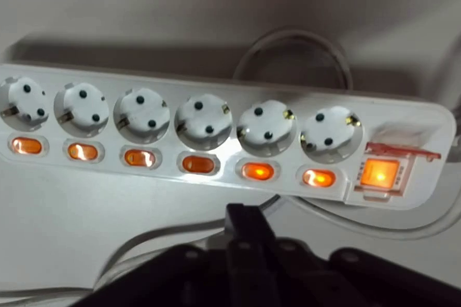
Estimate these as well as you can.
Give me the width of the main switch, please.
Close to 0.023 m.
Range to the main switch?
The camera is 0.260 m from the main switch.
